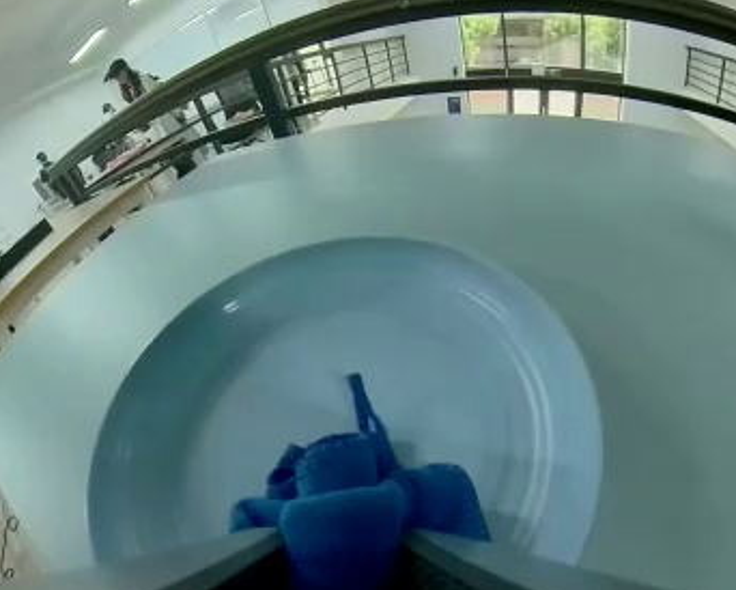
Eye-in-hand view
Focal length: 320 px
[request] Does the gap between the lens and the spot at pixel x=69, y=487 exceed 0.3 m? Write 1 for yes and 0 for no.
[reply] 0
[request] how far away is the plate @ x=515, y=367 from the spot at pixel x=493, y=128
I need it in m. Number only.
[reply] 0.502
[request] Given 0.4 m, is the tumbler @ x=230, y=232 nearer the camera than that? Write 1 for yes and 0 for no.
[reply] No tumbler in view
